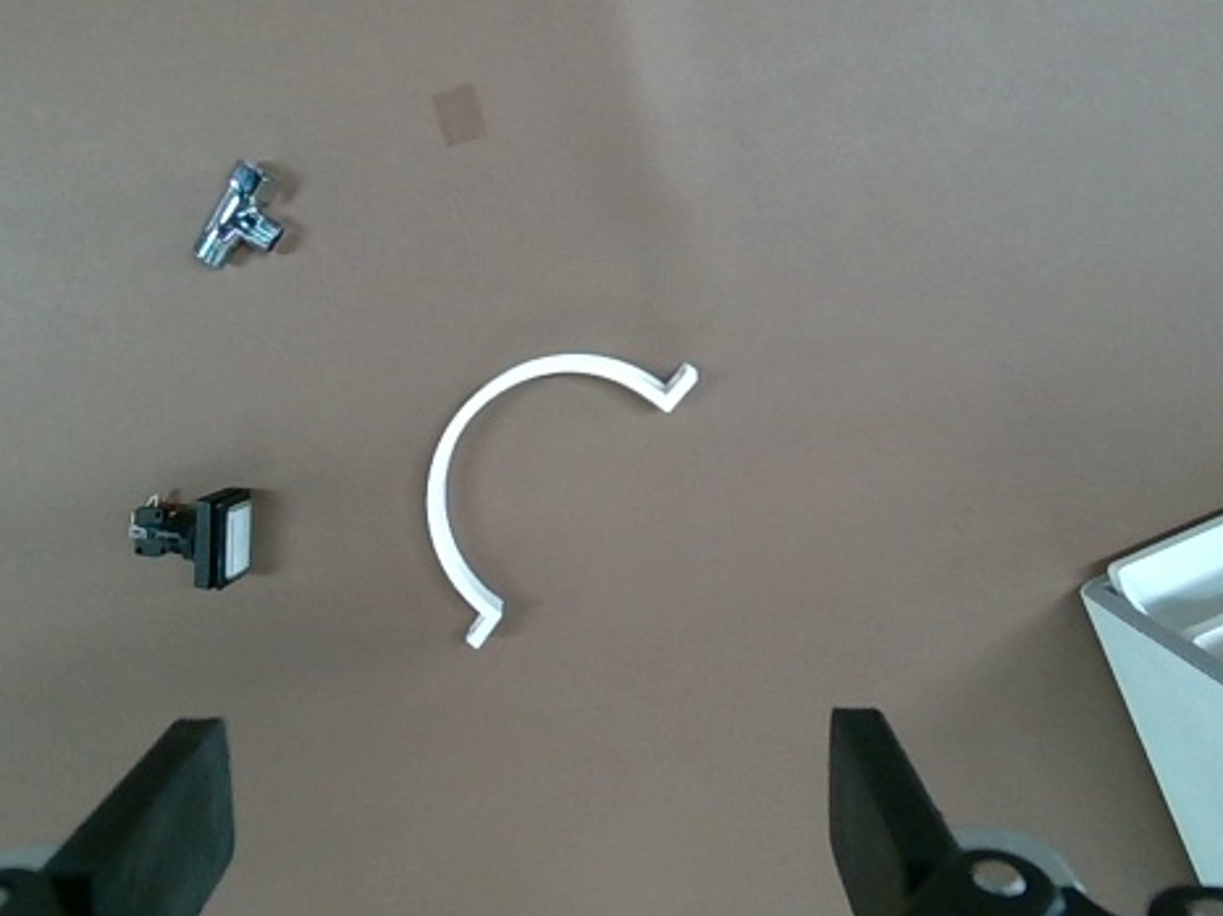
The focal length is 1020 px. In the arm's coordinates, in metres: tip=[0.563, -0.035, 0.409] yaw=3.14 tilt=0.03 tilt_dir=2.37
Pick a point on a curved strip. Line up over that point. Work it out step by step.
Curved strip: pixel (599, 366)
Spot straight below the gripper: (564, 379)
Error right in the image ≈ 0.020 m
Error up in the image ≈ 0.008 m
Image right, in the arm's axes = (cos(yaw), sin(yaw)) = (cos(3.14), sin(3.14)) = (-1.000, 0.002)
Image up, in the arm's axes = (-sin(yaw), cos(yaw)) = (-0.002, -1.000)
Move = error right · image right + error up · image up = 0.020 · (-1.000, 0.002) + 0.008 · (-0.002, -1.000) = (-0.020, -0.008) m
New position = tip + move = (0.563, -0.035) + (-0.020, -0.008) = (0.543, -0.043) m
Length of the move = √((-0.020)² + (-0.008)²) = 0.022 m
Lined up before the move (within 0.02 m)? 0.022 ≥ 0.02, so no
